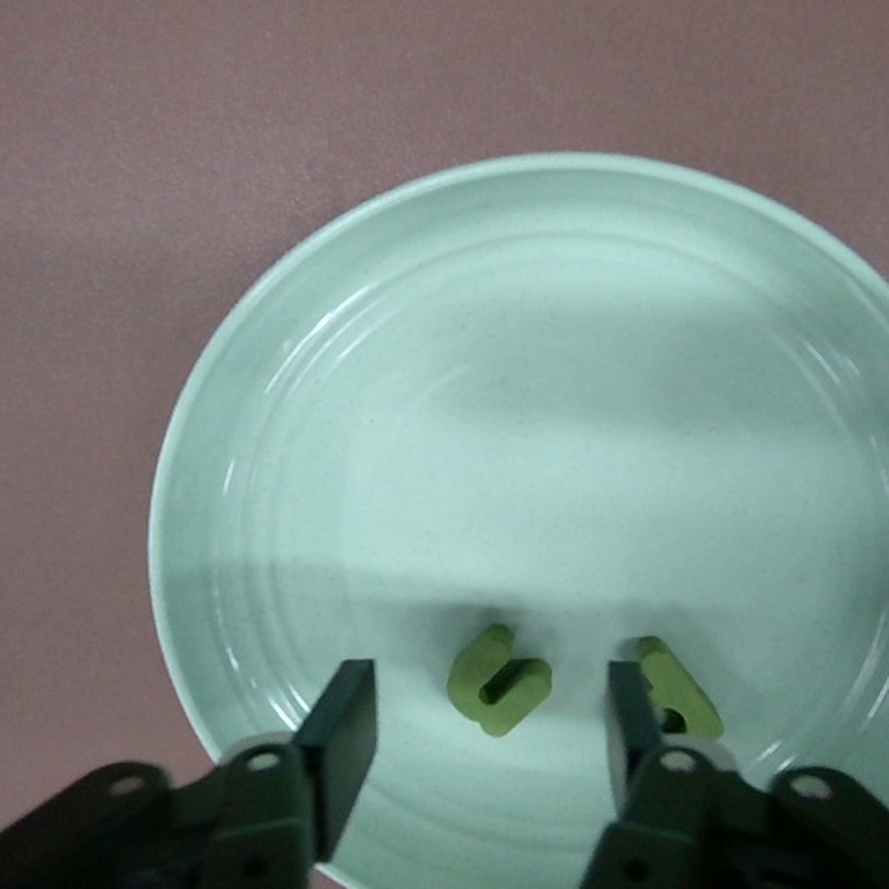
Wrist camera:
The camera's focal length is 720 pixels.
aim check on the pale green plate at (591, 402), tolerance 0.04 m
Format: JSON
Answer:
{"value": false}
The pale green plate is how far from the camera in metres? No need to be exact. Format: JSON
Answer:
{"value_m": 0.18}
